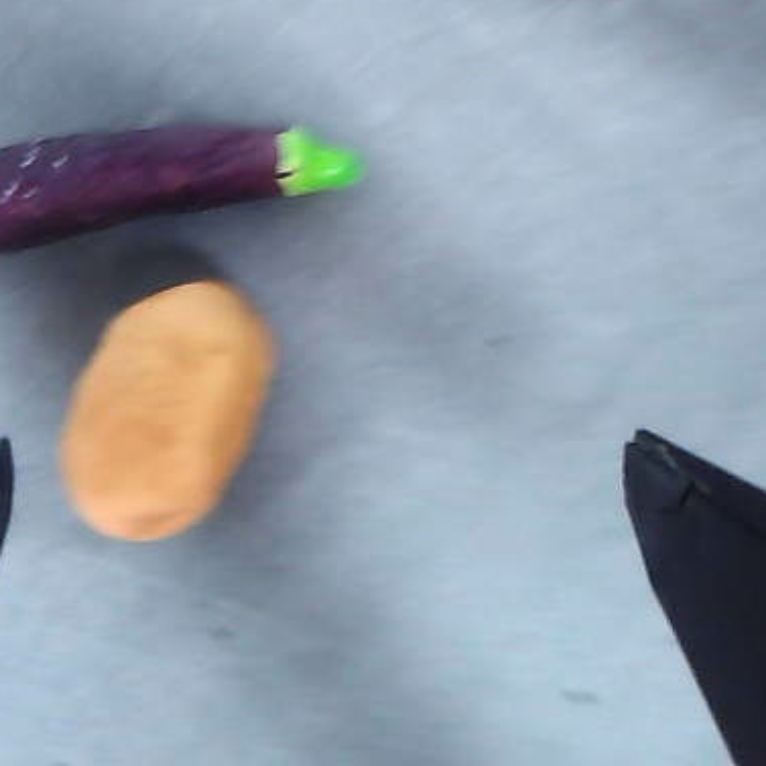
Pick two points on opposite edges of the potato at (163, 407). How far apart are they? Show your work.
Real size ≈ 6.5 cm
Edges: (88, 365), (245, 454)
Apparent size = √((245 − 88)² + (454 − 365)²) = 180 px
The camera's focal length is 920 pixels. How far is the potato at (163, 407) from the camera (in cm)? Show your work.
Depth = focal length × real size / apparent size = 920 × 6.5 / 180 = 33.2 cm
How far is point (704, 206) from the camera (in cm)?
34.8
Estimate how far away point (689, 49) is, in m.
0.365
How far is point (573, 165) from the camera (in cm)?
36.0
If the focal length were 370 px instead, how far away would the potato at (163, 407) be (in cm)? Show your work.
Depth = focal length × real size / apparent size = 370 × 6.5 / 180 = 13.4 cm
